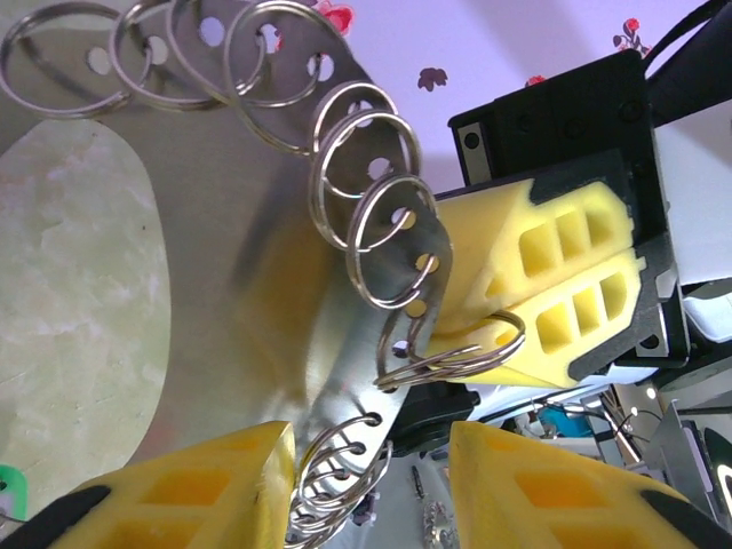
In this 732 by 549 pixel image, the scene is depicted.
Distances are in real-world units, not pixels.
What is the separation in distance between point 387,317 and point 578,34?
0.666m

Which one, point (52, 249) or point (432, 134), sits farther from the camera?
point (432, 134)

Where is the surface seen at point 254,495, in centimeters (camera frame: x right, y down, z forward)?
(-1.7, 3.3, 6.6)

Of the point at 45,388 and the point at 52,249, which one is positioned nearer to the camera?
the point at 45,388

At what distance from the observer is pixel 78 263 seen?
255 millimetres

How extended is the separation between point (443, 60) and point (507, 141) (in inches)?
21.43

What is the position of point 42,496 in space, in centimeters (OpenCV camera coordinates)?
(-13.7, 9.4, 18.9)

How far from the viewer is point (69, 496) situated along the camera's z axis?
0.063m

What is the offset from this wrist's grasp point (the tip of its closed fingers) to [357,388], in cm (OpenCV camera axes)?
(-0.3, -0.1, 1.8)

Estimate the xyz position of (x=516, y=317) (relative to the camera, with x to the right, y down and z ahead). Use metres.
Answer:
(0.033, 0.009, 0.098)

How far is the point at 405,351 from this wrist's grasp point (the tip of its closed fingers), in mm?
17

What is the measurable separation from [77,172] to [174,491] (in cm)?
28.1

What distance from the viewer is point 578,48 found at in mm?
615

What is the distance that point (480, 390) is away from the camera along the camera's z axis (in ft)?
1.297

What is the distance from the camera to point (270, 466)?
7.6 cm

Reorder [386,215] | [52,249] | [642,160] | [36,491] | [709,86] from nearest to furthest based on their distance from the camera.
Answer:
[386,215], [642,160], [709,86], [36,491], [52,249]

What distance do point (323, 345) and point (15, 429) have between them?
163 millimetres

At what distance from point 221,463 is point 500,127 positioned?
139 millimetres

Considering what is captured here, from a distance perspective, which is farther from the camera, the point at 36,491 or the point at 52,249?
the point at 52,249

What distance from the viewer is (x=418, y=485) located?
64.7cm

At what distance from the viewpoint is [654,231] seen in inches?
5.16

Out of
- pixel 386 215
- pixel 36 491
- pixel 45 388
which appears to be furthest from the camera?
pixel 45 388

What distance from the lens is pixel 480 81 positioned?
0.639m

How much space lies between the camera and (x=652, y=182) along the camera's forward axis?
0.423 ft

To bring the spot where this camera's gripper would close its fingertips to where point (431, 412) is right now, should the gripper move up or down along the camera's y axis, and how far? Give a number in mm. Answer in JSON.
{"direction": "down", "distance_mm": 89}

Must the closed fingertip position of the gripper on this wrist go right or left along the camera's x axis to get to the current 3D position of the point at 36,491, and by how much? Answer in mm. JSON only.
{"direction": "left", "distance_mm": 140}

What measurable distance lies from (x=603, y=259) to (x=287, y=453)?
0.088 meters
